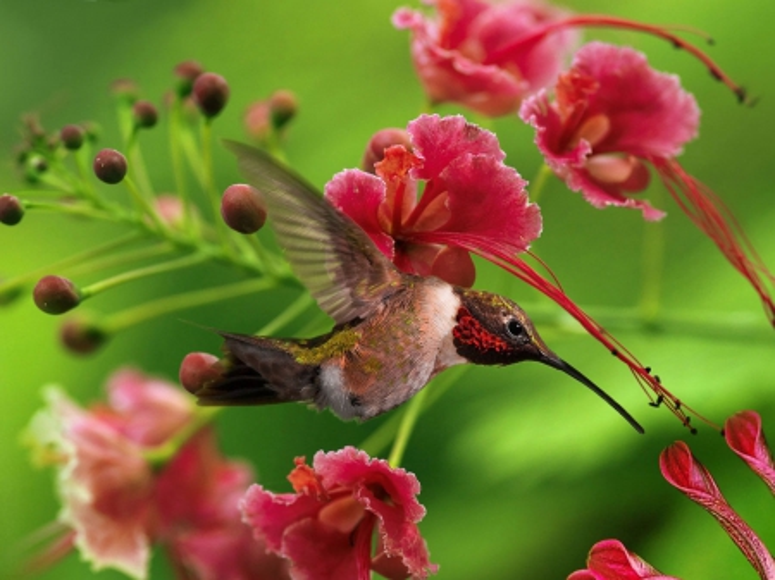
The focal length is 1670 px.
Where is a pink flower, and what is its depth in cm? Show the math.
Position in the image: (455, 219)
Endpoints: (345, 171), (686, 415)
Size in the image = sqrt((686 - 345)^2 + (415 - 171)^2) = 419 px
Physical size ≈ 8.5 cm
Distance = focal length * physical size / size in the image = 1670 * 8.5 / 419 = 33.9 cm
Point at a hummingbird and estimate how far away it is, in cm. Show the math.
Position in the image: (365, 317)
Endpoints: (221, 334), (641, 427)
Size in the image = sqrt((641 - 221)^2 + (427 - 334)^2) = 430 px
Physical size ≈ 8.1 cm
Distance = focal length * physical size / size in the image = 1670 * 8.1 / 430 = 31.5 cm
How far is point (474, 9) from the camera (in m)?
0.44
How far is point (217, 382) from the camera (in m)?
0.32
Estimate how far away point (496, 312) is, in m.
0.31
